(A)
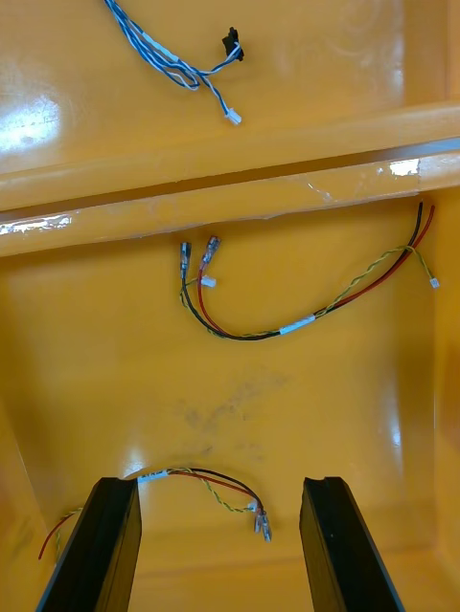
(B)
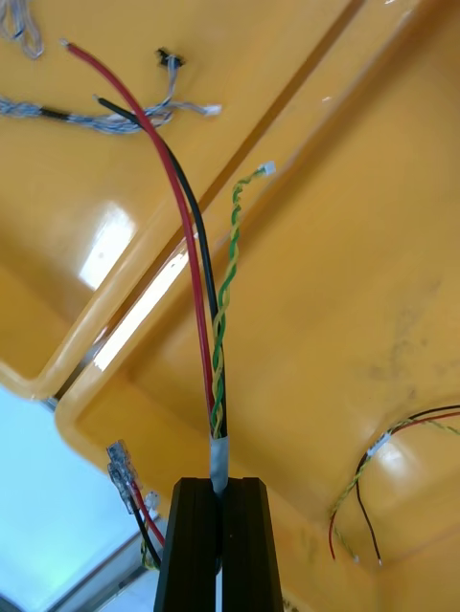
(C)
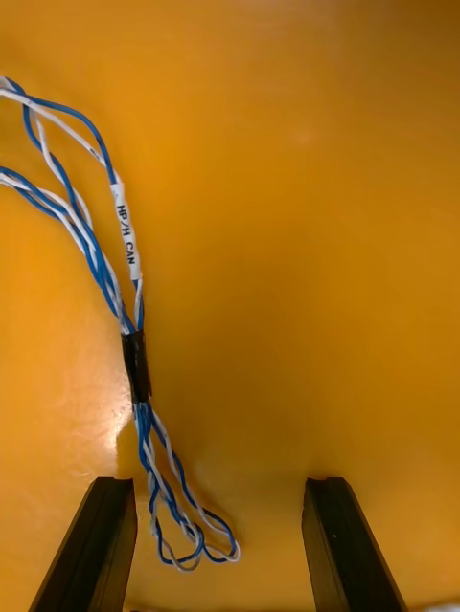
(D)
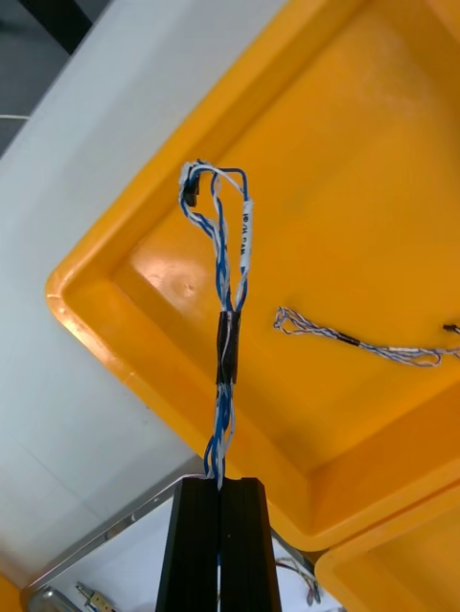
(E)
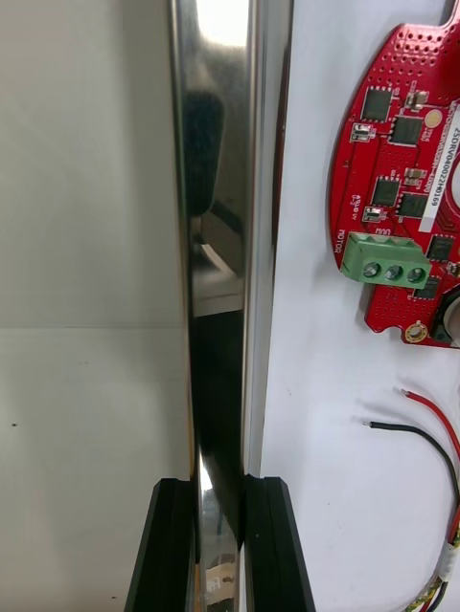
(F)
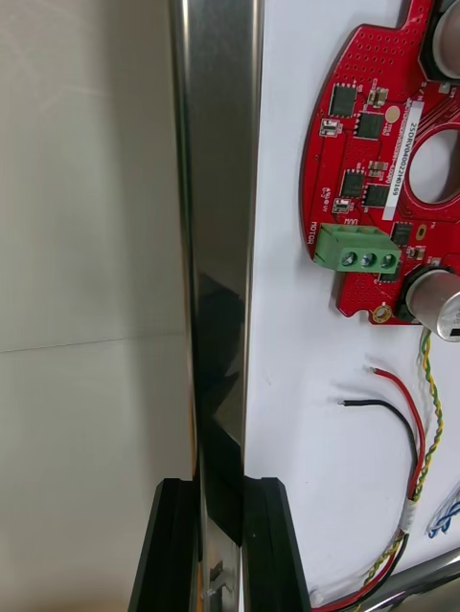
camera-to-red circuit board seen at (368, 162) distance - 117 mm.
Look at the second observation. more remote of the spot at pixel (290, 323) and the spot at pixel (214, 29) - The spot at pixel (290, 323).
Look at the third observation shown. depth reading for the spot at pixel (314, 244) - 82 mm.
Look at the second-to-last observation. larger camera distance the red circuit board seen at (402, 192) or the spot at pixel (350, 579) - The spot at pixel (350, 579).
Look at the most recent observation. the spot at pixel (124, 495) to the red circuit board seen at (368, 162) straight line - 160 mm.
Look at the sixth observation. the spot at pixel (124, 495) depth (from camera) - 161 mm.
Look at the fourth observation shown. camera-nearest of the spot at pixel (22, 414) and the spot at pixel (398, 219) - The spot at pixel (398, 219).
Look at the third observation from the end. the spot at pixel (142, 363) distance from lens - 298 mm.
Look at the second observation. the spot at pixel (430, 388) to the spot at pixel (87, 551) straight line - 359 mm.
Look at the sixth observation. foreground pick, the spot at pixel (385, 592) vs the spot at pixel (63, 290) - The spot at pixel (63, 290).
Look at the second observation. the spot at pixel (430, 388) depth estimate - 249 mm.
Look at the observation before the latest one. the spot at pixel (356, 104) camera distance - 88 mm.
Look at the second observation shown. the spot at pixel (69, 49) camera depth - 216 mm.
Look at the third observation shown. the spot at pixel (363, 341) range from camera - 87 mm.
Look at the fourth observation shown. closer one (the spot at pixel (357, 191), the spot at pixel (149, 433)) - The spot at pixel (357, 191).
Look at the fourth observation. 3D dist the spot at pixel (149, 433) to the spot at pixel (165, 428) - 18 mm.
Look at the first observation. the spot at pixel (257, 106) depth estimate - 211 mm.
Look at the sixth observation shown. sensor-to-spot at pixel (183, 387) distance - 141 mm.
